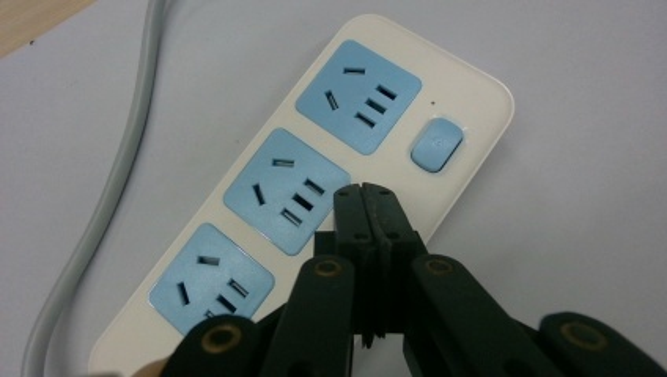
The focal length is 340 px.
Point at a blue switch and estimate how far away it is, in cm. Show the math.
Location: (438, 140)
Edge pixels: (420, 167), (451, 123)
Apparent size = sqrt((451 - 420)^2 + (167 - 123)^2) = 54 px
Actual size ≈ 1.8 cm
Depth = focal length * actual size / apparent size = 340 * 1.8 / 54 = 11.3 cm
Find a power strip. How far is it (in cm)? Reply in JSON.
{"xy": [392, 117], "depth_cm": 11.8}
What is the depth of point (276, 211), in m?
0.117
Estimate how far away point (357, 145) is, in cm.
11.8
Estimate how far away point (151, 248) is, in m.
0.151
